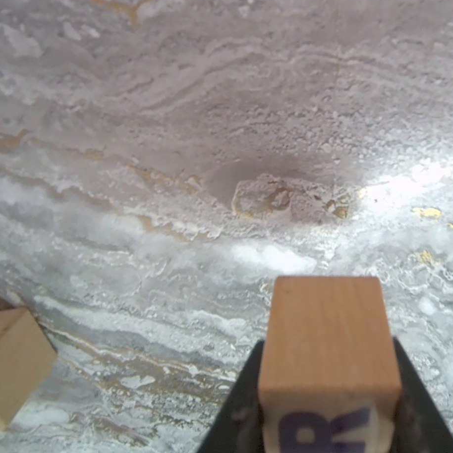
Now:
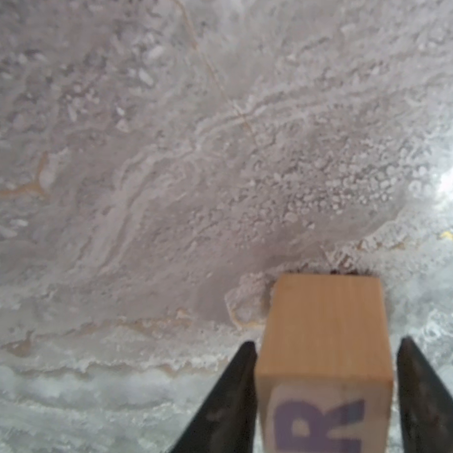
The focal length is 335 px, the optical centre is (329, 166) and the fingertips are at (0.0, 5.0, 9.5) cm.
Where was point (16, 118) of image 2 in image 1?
out of view
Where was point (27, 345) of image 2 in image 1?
[13, 142]
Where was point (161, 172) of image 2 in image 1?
[251, 63]
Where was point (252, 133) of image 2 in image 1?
[337, 74]
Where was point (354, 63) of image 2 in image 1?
[428, 69]
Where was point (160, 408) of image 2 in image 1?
[115, 254]
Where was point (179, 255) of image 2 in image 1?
[222, 133]
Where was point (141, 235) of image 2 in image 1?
[201, 101]
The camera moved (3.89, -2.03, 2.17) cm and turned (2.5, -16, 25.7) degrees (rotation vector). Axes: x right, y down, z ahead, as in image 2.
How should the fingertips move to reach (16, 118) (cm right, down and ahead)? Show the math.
Match in image 1: out of view, so can't triangulate
Depth: about 8.4 cm
Right of the camera = (x - centre x) * depth / focal length = (16 - 329) * 8.4 / 335 = -7.8 cm
Down from the camera = (y - centre y) * depth / focal length = (118 - 166) * 8.4 / 335 = -1.2 cm
Offset = (right, down, depth) - fingertips = (-7.8, -1.2, 8.4) - (0.0, 5.0, 9.5) = (-7.8, -6.2, -1.1) cm
Between the fingers? no
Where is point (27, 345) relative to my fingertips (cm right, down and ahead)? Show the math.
Match in image 1: (13, 142)
Lens distortion: small
With the camera's turn undone = (13, 142) rotated by (-2.5, 16, -25.7) degrees = (172, 256)
Shift in x = 172 - 27 = 145 px
Pixels from centre = 172 - 329 = -157 px
Depth = (focal length * move right - pixels from centre * move ahead) / shift = (335 * 3.89 - (-157) * 2.17) / 145 = (1303.15 - (-340.69)) / 145 = 1643.84 / 145 = 11.3 cm
Right of the camera: about -10.2 cm
Down from the camera: about 5.7 cm
Offset = (right, down, depth) - fingertips = (-10.2, 5.7, 11.3) - (0.0, 5.0, 9.5) = (-10.2, 0.7, 1.8) cm
Between the fingers? no
